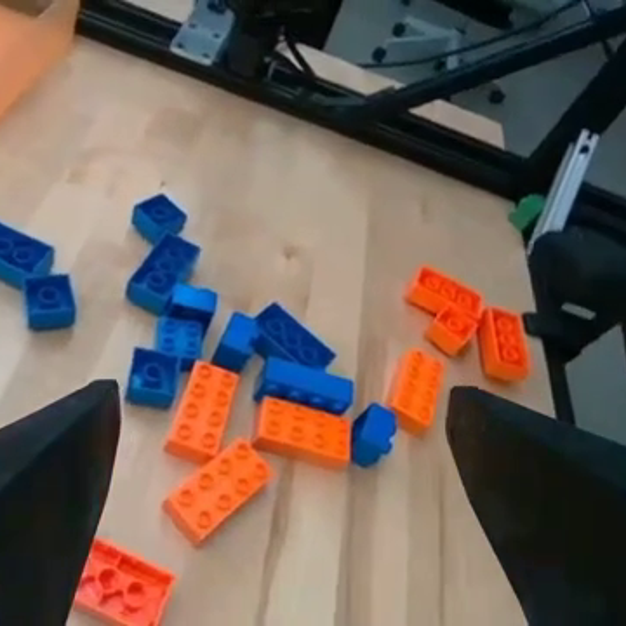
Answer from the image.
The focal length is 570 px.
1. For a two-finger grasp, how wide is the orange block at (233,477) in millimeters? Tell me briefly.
Approximately 32 millimeters.
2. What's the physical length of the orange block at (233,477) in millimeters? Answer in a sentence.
I'd put the orange block at (233,477) at 66 millimeters.
